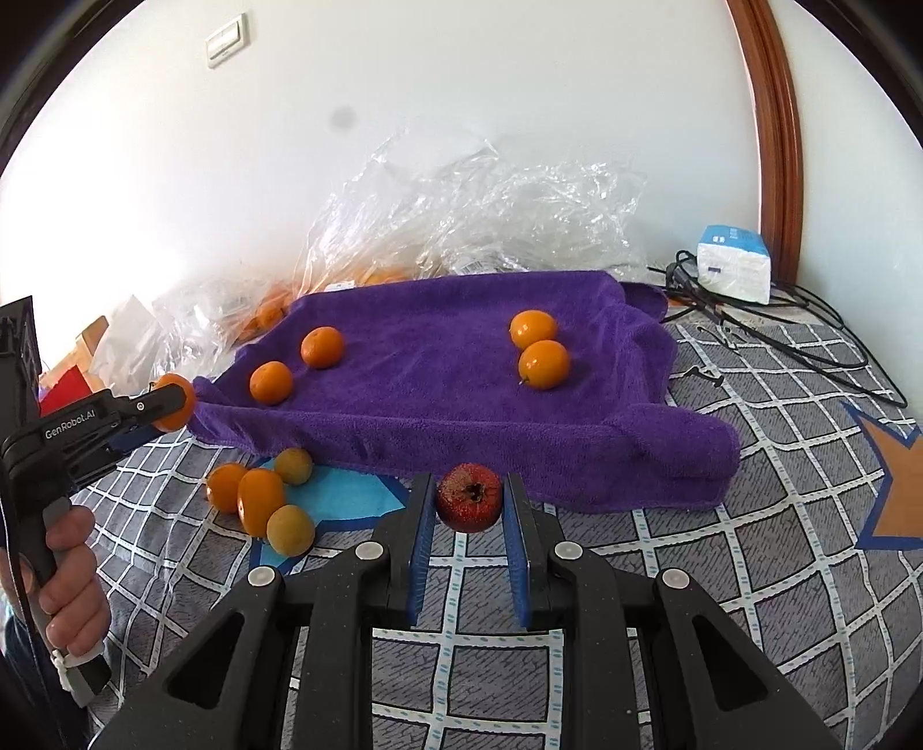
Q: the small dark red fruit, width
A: ~20 mm
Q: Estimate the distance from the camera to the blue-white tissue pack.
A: ~278 mm
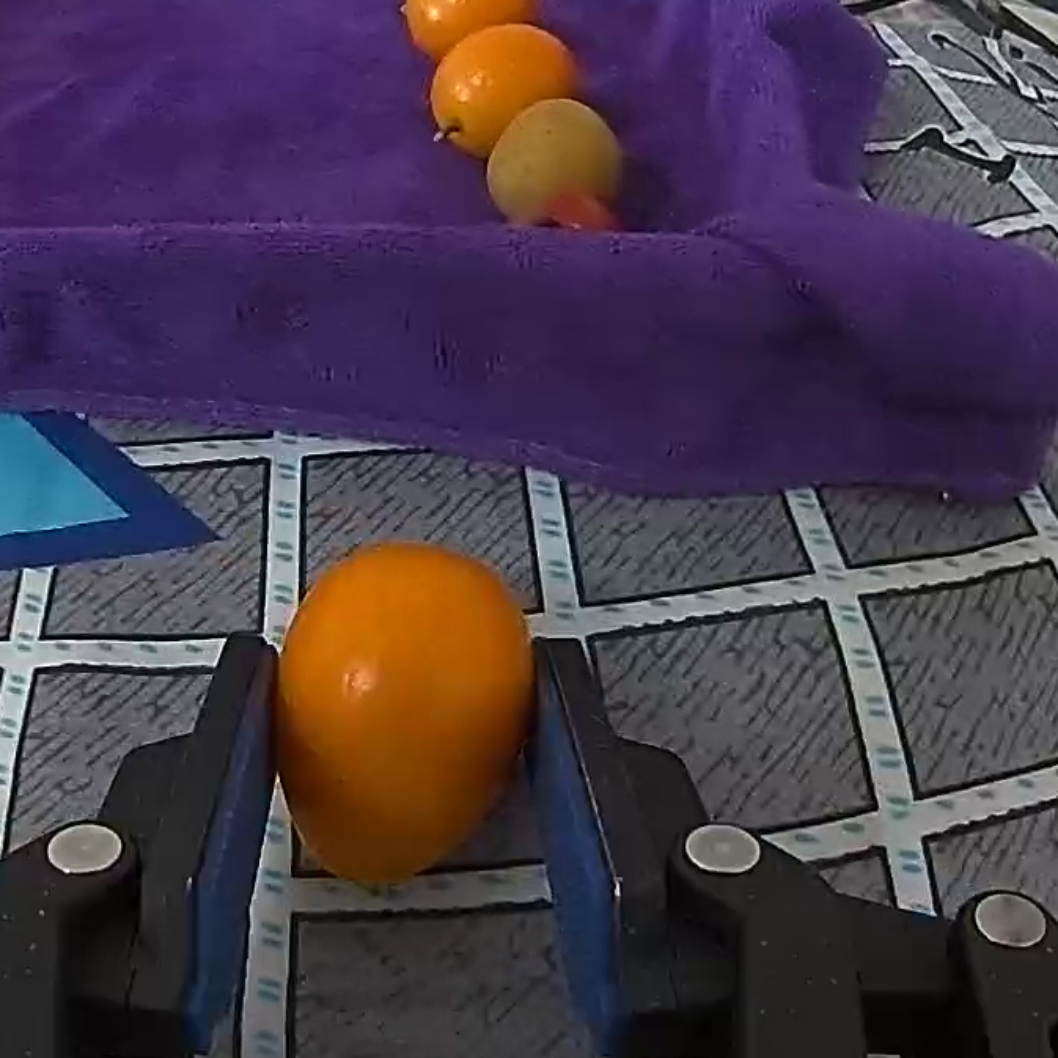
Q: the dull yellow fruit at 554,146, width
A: ~27 mm
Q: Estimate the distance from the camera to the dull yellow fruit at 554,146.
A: ~180 mm
